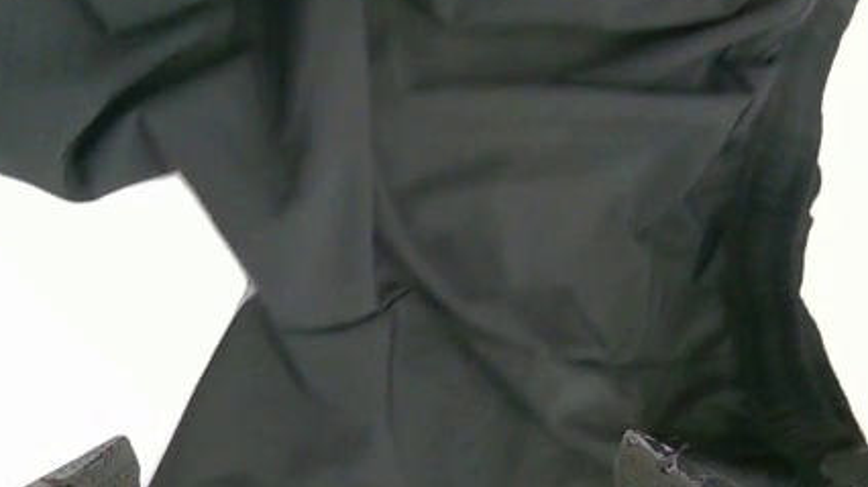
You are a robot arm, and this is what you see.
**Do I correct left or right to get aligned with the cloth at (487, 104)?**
Right

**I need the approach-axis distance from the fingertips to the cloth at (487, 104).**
22.2 centimeters

